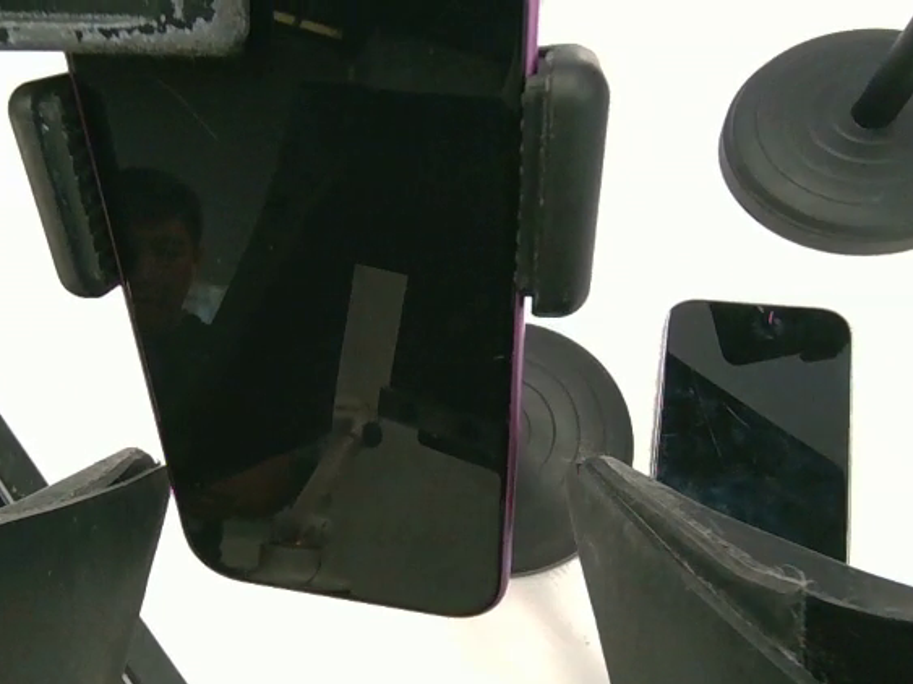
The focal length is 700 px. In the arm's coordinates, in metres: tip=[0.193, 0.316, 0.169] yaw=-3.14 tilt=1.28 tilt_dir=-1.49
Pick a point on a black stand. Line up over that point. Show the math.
Black stand: pixel (866, 153)
Going straight down, the gripper lands at: (365, 471)
Gap right in the image: about 0.180 m
Gap up in the image: about 0.167 m
Image right, in the arm's axes = (cos(yaw), sin(yaw)) = (cos(-3.14), sin(-3.14)) = (-1.000, -0.002)
Image up, in the arm's axes = (-sin(yaw), cos(yaw)) = (0.002, -1.000)
Move = gap right * image right + gap up * image up = 0.180 * (-1.000, -0.002) + 0.167 * (0.002, -1.000) = (-0.180, -0.167) m
New position = tip + move = (0.193, 0.316) + (-0.180, -0.167) = (0.013, 0.149) m
Distance to move = sqrt((-0.180)^2 + (-0.167)^2) = 0.246 m
Lined up to begin with (within 0.02 m)? 0.246 >= 0.02, so no
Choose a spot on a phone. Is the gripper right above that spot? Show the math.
Phone: pixel (753, 428)
Going straight down, the gripper lands at: (365, 471)
Gap right in the image: about 0.116 m
Gap up in the image: about 0.052 m
Image right, in the arm's axes = (cos(yaw), sin(yaw)) = (cos(-3.14), sin(-3.14)) = (-1.000, -0.002)
Image up, in the arm's axes = (-sin(yaw), cos(yaw)) = (0.002, -1.000)
Move = gap right * image right + gap up * image up = 0.116 * (-1.000, -0.002) + 0.052 * (0.002, -1.000) = (-0.116, -0.052) m
New position = tip + move = (0.193, 0.316) + (-0.116, -0.052) = (0.077, 0.264) m
Distance to move = sqrt((-0.116)^2 + (-0.052)^2) = 0.127 m
Lined up (within 0.02 m)? 0.127 >= 0.02, so no
